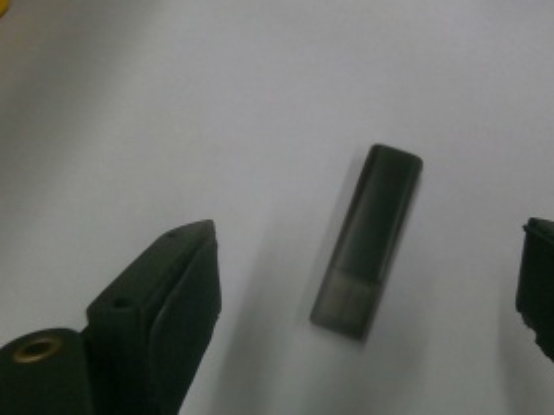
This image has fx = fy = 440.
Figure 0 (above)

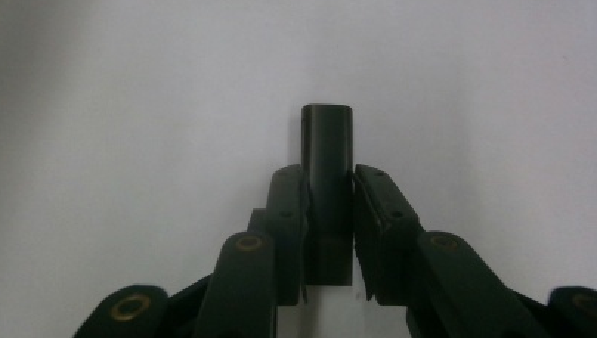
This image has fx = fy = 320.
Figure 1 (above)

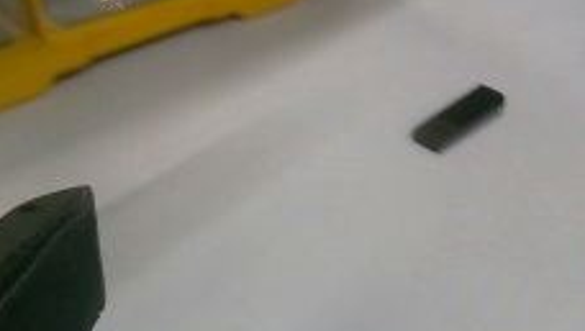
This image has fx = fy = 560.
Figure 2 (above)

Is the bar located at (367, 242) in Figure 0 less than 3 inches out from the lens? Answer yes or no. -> no
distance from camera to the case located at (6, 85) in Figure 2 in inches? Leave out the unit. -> 10.6
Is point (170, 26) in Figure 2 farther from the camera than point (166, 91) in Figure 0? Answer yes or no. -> yes
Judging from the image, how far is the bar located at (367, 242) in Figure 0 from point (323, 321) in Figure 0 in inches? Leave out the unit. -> 1.0
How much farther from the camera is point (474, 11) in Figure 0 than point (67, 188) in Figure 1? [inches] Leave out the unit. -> 2.9
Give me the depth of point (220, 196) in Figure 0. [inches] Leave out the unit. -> 5.8
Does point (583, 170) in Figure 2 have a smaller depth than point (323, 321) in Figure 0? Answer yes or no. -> no
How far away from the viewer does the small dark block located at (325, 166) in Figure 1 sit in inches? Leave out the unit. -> 3.8
